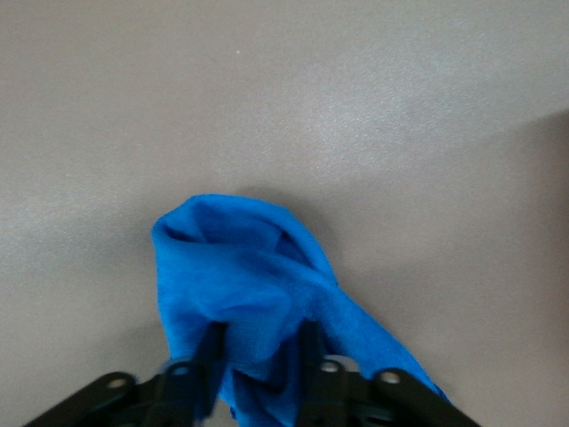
What depth does the camera see the surface at (x=232, y=36) at?
The camera is 157mm from the surface at (x=232, y=36).

how far away is the surface at (x=378, y=160) from the camera in this shot
Approximately 163mm.

Can you tell how far the surface at (x=523, y=161) is from the camera?
162mm, roughly.

please estimate depth for the surface at (x=368, y=323)
About 145mm from the camera.

What is the true 3D distance from the surface at (x=378, y=160) to the surface at (x=436, y=223)?
Close to 42mm.

How far apart are the surface at (x=29, y=133) and the surface at (x=232, y=36) in real space, point to point?
It's about 107mm.

Has the surface at (x=29, y=133) got more than 380mm of space between it and the camera? Reply YES or NO.
NO

What's the z-distance of the surface at (x=64, y=146) from the camera?
The surface at (x=64, y=146) sits about 163mm away.

